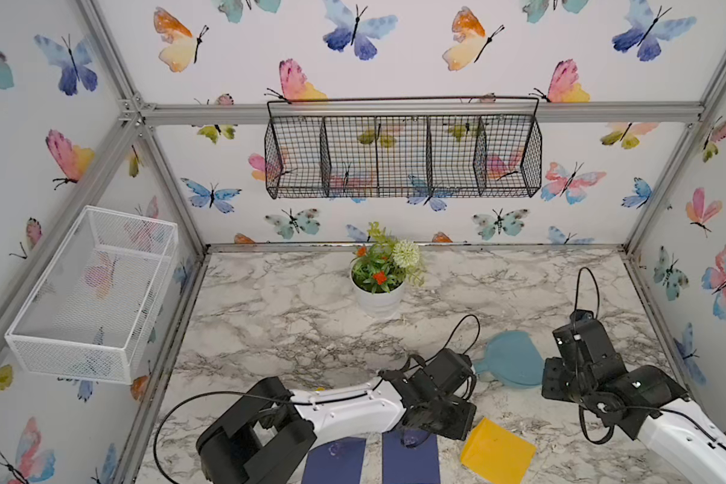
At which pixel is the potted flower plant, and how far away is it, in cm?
(381, 268), 97.3 cm
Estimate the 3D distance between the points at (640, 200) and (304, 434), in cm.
107.0
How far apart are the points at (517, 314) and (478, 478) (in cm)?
41.1
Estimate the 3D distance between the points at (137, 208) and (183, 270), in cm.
24.7
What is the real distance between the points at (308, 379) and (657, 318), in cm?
87.7
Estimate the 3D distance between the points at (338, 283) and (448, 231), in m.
0.344
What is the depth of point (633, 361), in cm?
101.8
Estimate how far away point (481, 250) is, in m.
1.249
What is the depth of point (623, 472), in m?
0.864
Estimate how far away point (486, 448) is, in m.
0.892
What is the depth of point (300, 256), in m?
1.226
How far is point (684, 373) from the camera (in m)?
1.053
